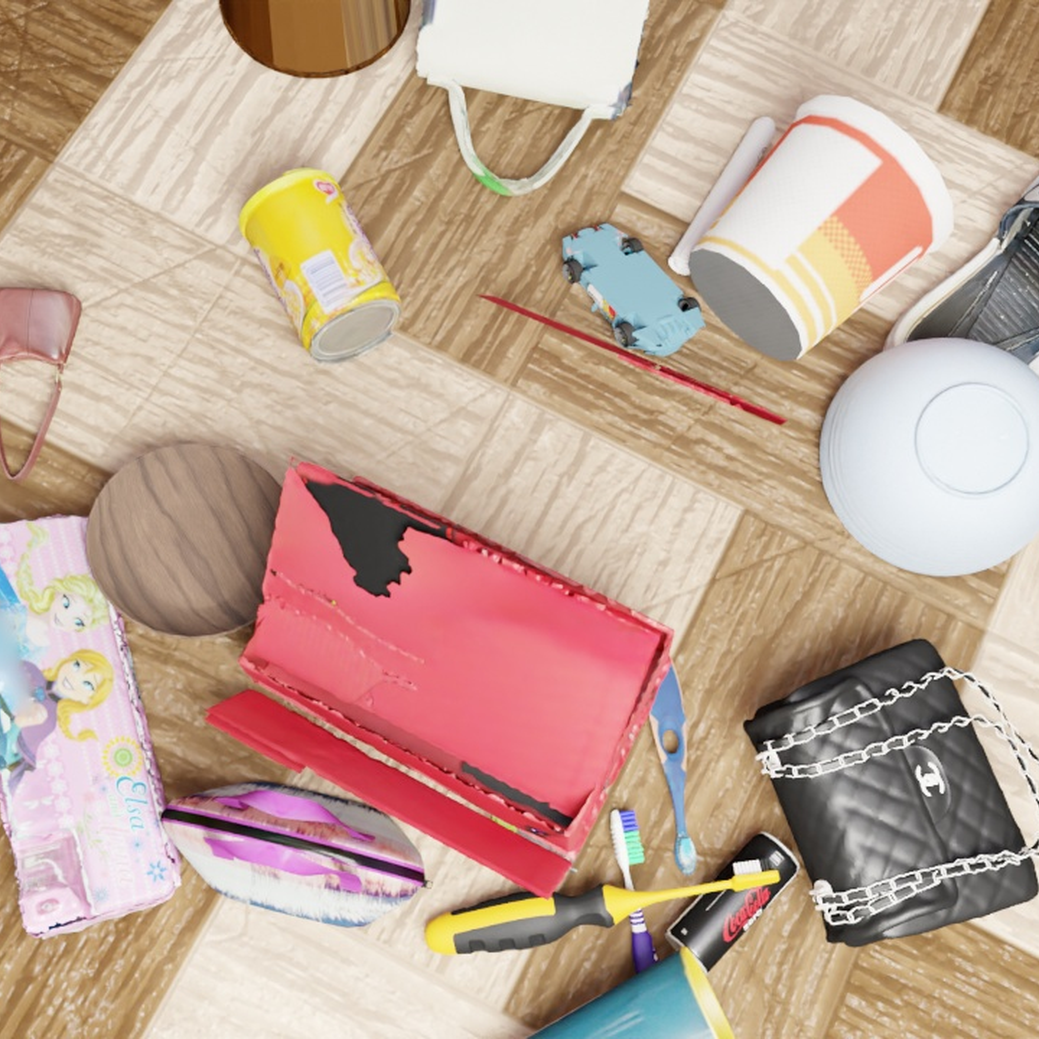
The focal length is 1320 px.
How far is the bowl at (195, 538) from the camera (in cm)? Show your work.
Opposite edges: (86, 534), (273, 534)
Real span ≈ 10.9 cm
Apparent span = 273 - 86 = 187 px
Distance from the camera = focal length * real span / apparent span = 1320 * 10.9 / 187 = 76.9 cm
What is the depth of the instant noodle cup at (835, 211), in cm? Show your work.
Opposite edges: (909, 135), (723, 323)
Real span ≈ 16.6 cm
Apparent span = sqrt((909 - 723)^2 + (323 - 135)^2) = 264 px
Distance from the camera = focal length * real span / apparent span = 1320 * 16.6 / 264 = 83.0 cm
